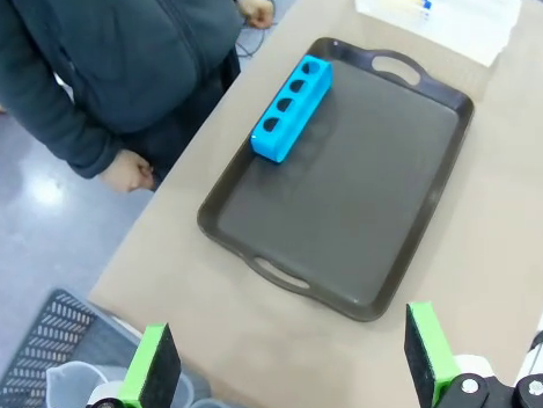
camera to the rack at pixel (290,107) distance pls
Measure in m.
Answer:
0.600m.
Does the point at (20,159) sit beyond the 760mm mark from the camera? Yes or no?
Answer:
Yes.
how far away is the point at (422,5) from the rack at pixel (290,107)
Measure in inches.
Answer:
13.6in.
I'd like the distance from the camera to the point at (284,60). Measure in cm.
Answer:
69.9cm.
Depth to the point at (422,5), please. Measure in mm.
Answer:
681mm.
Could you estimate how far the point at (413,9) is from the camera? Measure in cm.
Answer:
64.0cm.
